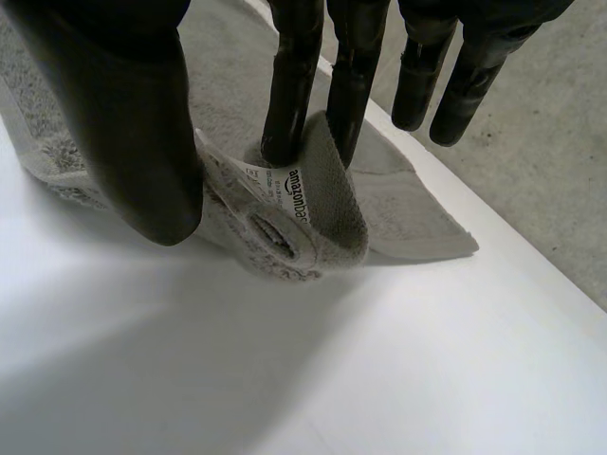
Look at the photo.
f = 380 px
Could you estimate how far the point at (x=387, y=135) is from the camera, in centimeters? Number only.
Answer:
57.1
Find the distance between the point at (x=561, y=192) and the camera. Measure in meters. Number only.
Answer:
0.534
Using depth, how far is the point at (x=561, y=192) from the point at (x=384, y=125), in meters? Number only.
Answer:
0.276
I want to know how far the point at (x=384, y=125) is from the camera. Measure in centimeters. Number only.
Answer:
60.1
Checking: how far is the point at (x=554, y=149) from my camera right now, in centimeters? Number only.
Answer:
53.1
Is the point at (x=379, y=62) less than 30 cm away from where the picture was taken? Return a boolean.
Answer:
False
